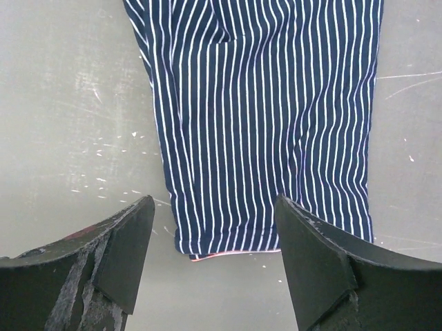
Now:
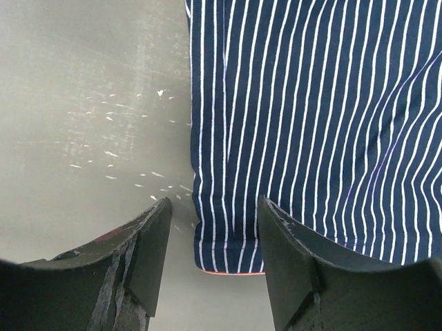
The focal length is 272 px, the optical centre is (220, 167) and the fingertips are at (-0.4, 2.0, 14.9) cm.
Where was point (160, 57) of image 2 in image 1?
[132, 110]
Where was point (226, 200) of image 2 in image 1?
[197, 210]
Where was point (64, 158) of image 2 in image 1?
[67, 185]
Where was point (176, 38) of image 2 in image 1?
[142, 97]
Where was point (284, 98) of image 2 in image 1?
[225, 134]
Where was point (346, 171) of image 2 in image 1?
[277, 179]
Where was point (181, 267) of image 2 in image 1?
[168, 261]
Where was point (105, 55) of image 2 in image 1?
[94, 112]
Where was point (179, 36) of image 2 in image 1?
[145, 95]
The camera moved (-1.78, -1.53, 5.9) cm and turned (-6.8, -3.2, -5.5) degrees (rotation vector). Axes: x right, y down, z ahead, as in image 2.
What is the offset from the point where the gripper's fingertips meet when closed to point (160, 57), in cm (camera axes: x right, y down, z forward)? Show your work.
Match in image 1: (132, 110)
Lens distortion: small
With the camera's turn undone = (132, 110) rotated by (6.8, 3.2, 5.5) degrees = (153, 69)
Shift in y = 69 - 57 = 12 px
Pixels from centre = 69 - 167 = -98 px
Depth = (focal length * move down - pixels from centre * move ahead) / shift = (272 * (-1.53) - (-98) * 5.9) / 12 = (-416.16 - (-578.2)) / 12 = 162.04 / 12 = 13.5 cm
Right of the camera = (x - centre x) * depth / focal length = (160 - 220) * 13.5 / 272 = -3.0 cm
Down from the camera = (y - centre y) * depth / focal length = (57 - 167) * 13.5 / 272 = -5.5 cm
From the fingertips = (right, down, depth) - fingertips = (-3.0, -5.5, 13.5) - (-0.4, 2.0, 14.9) = (-2.6, -7.5, -1.4) cm
Between the fingers? no
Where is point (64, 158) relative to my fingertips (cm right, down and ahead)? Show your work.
Match in image 1: (67, 185)
Lens distortion: small
With the camera's turn undone = (67, 185) rotated by (6.8, 3.2, 5.5) degrees = (87, 139)
Shift in x = 87 - 64 = 23 px
Pixels from centre = 87 - 220 = -133 px
Depth = (focal length * move right - pixels from centre * move ahead) / shift = (272 * (-1.78) - (-133) * 5.9) / 23 = (-484.16 - (-784.7)) / 23 = 300.54 / 23 = 13.1 cm
Right of the camera = (x - centre x) * depth / focal length = (64 - 220) * 13.1 / 272 = -7.5 cm
Down from the camera = (y - centre y) * depth / focal length = (158 - 167) * 13.1 / 272 = -0.4 cm
From the fingertips = (right, down, depth) - fingertips = (-7.5, -0.4, 13.1) - (-0.4, 2.0, 14.9) = (-7.1, -2.4, -1.8) cm
Between the fingers? no
